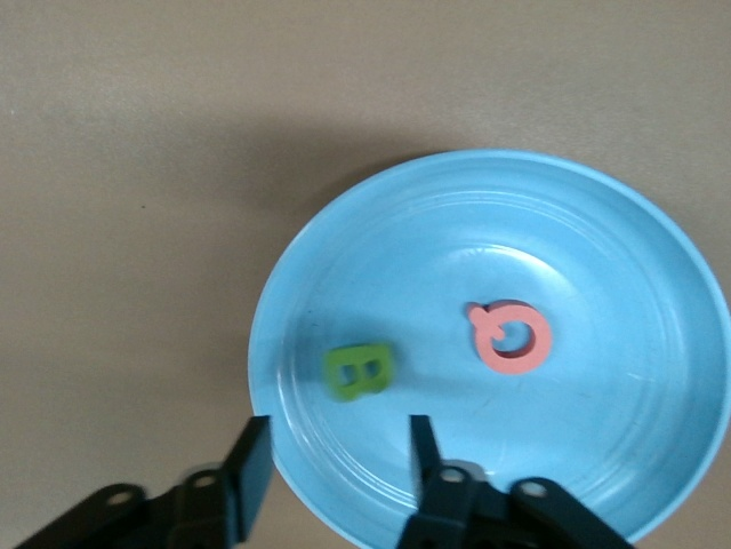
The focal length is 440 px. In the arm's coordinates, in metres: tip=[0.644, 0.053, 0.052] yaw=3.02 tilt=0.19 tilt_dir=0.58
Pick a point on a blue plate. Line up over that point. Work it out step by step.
Blue plate: pixel (620, 418)
Spot straight below the gripper: (356, 384)
Gap right in the image ≈ 0.118 m
Gap up in the image ≈ -0.012 m
Image right, in the arm's axes = (cos(yaw), sin(yaw)) = (cos(3.02), sin(3.02)) = (-0.993, 0.121)
Image up, in the arm's axes = (-sin(yaw), cos(yaw)) = (-0.121, -0.993)
Move = gap right × image right + gap up × image up = 0.118 × (-0.993, 0.121) + (-0.012) × (-0.121, -0.993) = (-0.116, 0.026) m
New position = tip + move = (0.644, 0.053) + (-0.116, 0.026) = (0.528, 0.079) m
Distance to move = √((-0.116)² + 0.026²) = 0.119 m
Lined up before the move (within 0.02 m)? 0.119 ≥ 0.02, so no
